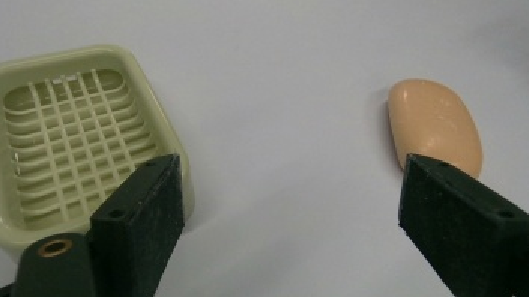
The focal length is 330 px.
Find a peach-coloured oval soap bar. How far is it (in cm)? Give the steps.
Pixel: (435, 132)
Edge pixels: (392, 129), (475, 129)
Apparent size = 475 − 392 = 83 px
Real size ≈ 5.1 cm
Depth = focal length × real size / apparent size = 330 × 5.1 / 83 = 20.3 cm
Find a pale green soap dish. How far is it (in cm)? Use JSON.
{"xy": [72, 123], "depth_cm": 17.9}
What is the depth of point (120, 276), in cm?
6.8
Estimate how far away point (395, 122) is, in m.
0.214
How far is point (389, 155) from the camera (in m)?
0.216
